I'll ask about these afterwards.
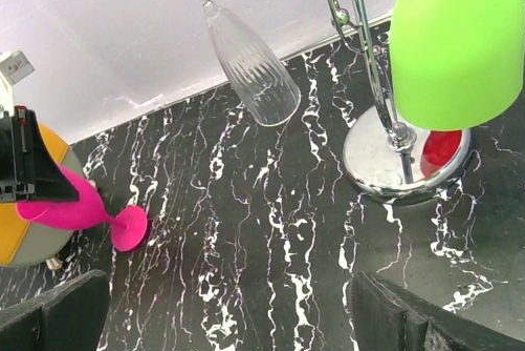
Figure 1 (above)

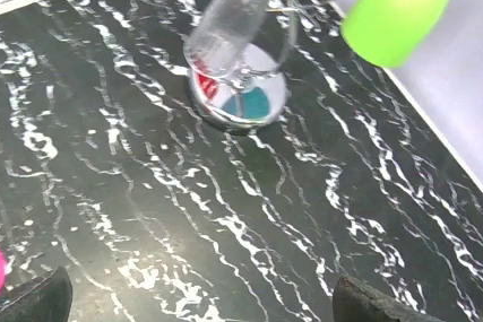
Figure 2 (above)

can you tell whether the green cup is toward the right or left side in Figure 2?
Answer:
Right
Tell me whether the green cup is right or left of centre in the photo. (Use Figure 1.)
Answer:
Right
